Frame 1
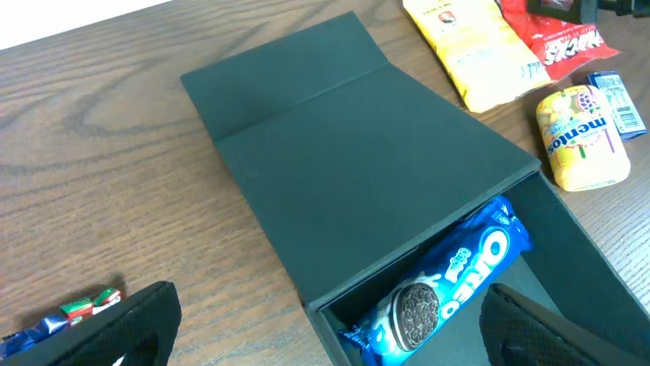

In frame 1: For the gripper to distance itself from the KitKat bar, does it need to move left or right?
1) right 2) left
2

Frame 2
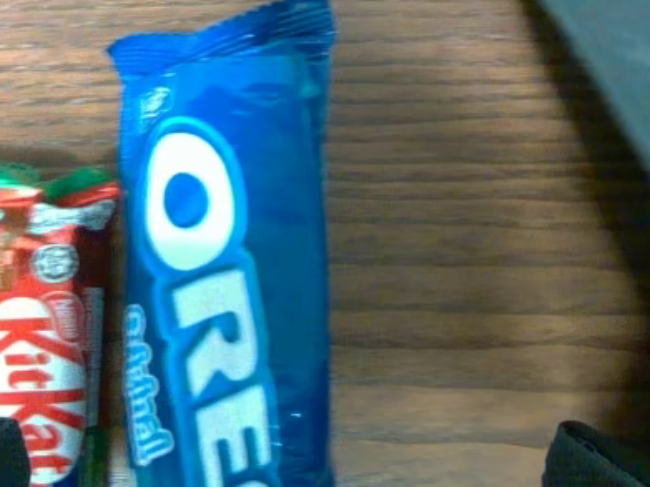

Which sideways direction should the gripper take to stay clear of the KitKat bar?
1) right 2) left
1

